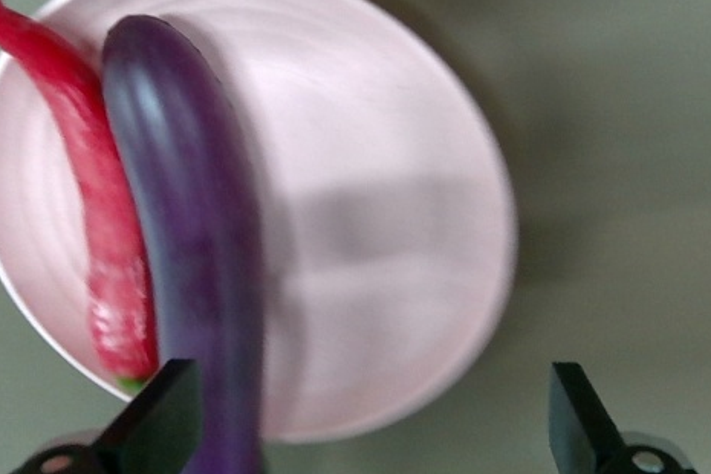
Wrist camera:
Across and up/down, how far is the purple eggplant @ (176, 132) from where the TCP is pointing (centimetres)? A rough figure will do. Just the number. Positive means right and down.
[-6, -7]
how far forward along the tool axis is the purple eggplant @ (176, 132) relative to the finger tips
Report lengths in centimetres. A rough figure will do. Just the number.
2
how much further does the gripper need to advance to be level with the plate @ (387, 204)
Report lengths in centimetres. A rough figure will do. Just the number.
7
